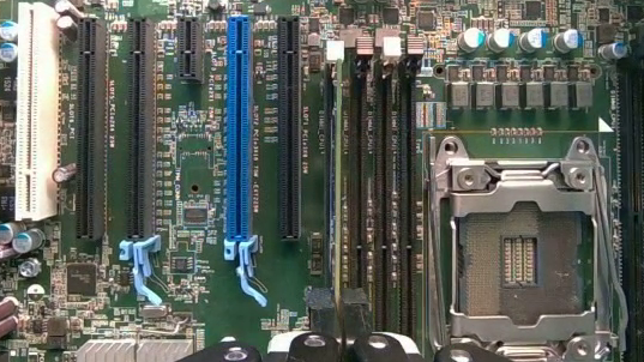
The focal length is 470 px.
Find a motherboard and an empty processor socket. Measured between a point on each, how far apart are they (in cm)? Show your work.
Motherboard: at (176, 301), depth: about 19.6 cm
Empty processor socket: at (519, 248), depth: about 19.5 cm
Gap across the image: about 14.4 cm
Depth gap = 19.6 - 19.5 = 0.1 cm
Straight-line distance = sqrt(gap across the image^2 + depth gap^2) = sqrt(14.4^2 + 0.1^2) = 14.4 cm
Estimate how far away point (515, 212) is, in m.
0.195
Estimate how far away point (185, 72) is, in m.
0.192
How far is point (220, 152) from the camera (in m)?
0.198
